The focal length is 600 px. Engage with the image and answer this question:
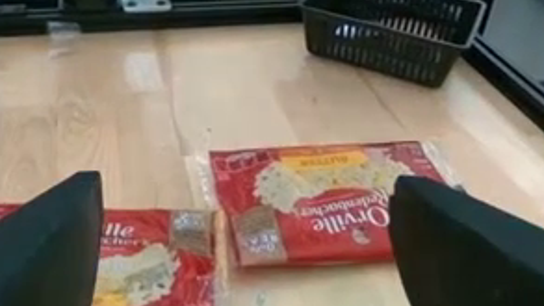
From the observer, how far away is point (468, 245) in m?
0.086

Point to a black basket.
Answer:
[388,25]

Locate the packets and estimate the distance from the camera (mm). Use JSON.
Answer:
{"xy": [320, 201], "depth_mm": 407}

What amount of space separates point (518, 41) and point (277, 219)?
98.30 inches

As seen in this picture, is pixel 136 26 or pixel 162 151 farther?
pixel 136 26

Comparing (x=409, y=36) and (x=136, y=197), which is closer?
(x=136, y=197)

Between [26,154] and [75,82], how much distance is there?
10.6 cm

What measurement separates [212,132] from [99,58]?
0.156m

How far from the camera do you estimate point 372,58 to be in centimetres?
56.9

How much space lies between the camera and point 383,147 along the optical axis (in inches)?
18.09

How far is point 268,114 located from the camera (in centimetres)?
50.7

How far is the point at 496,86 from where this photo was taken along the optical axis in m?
0.580

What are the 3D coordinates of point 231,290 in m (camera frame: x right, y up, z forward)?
(-0.025, -0.080, 0.359)

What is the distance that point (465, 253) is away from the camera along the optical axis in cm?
8.7

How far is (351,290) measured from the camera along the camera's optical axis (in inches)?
14.68

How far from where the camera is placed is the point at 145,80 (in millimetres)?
529

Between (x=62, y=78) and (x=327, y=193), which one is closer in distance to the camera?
(x=327, y=193)

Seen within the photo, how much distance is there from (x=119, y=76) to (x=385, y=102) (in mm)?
238

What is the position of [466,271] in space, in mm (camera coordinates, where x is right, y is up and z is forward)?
(26, -16, 87)
